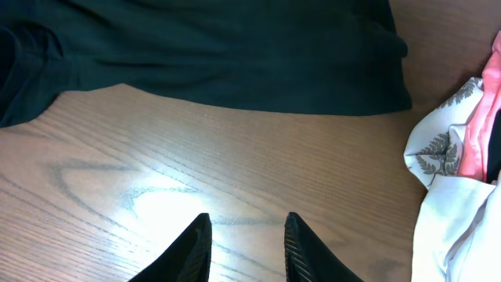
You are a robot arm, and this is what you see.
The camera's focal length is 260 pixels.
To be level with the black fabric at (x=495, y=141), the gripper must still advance 0.188 m.
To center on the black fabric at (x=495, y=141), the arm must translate right.
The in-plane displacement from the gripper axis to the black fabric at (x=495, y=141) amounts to 0.277 m to the right and 0.048 m down.
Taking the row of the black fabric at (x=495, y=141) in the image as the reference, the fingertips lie below it.
